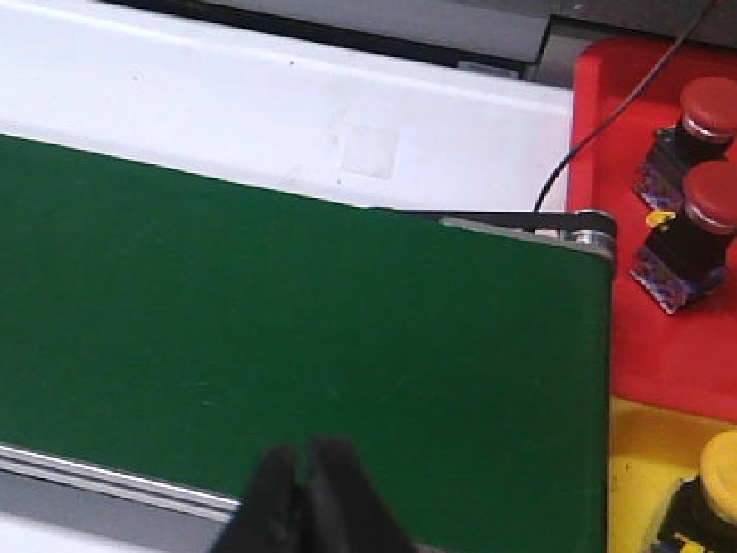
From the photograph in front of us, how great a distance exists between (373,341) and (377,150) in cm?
19.1

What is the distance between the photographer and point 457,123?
0.54 meters

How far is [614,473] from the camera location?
0.41 metres

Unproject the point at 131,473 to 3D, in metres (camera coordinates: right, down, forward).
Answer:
(-0.086, 0.072, 0.315)

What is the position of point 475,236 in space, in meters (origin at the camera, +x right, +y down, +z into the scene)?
(0.047, -0.018, 0.397)

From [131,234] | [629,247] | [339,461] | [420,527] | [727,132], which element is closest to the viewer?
[339,461]

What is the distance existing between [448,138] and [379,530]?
45.9 centimetres

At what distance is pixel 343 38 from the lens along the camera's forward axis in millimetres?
578

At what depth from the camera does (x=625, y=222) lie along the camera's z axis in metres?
0.50

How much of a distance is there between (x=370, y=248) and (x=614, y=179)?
0.20 meters

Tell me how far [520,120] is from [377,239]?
0.20 m

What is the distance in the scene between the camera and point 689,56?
0.53m

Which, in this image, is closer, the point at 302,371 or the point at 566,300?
the point at 302,371

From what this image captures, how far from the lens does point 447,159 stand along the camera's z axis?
52.3 centimetres

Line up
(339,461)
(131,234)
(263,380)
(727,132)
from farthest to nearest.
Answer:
(727,132), (131,234), (263,380), (339,461)

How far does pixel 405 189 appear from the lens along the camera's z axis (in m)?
0.51

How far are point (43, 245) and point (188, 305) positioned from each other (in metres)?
0.07

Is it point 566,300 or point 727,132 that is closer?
point 566,300

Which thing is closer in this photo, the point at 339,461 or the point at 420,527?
the point at 339,461

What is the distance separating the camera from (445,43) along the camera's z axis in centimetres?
56.9

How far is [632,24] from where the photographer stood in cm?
51.5

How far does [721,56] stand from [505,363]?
0.905 feet

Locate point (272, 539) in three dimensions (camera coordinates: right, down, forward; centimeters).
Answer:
(-1.0, 2.6, 8.7)
